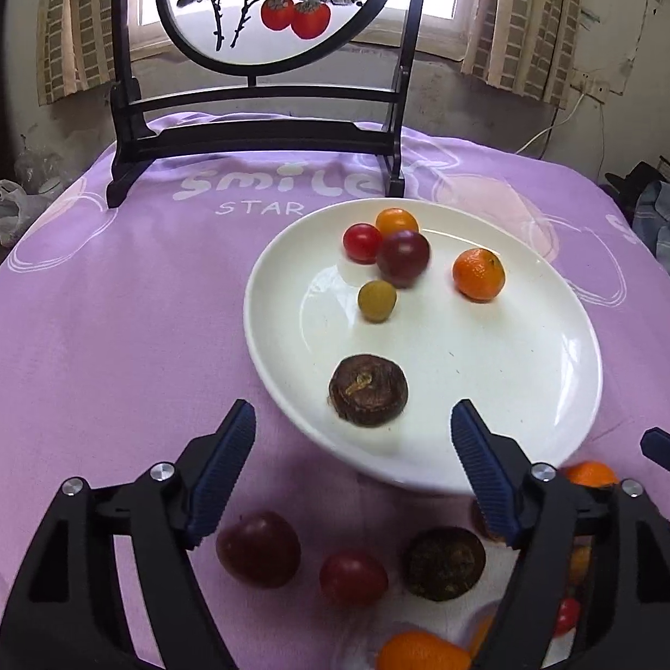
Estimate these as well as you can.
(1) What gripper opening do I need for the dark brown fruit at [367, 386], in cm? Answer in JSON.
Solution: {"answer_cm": 4}
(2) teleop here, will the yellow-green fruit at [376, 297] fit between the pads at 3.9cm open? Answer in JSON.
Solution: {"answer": true}
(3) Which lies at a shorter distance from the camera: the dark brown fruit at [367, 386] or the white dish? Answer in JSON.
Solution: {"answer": "dark brown fruit"}
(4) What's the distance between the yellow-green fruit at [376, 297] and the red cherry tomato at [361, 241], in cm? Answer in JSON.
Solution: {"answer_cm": 6}
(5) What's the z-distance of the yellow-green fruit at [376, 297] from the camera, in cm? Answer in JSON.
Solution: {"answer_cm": 22}
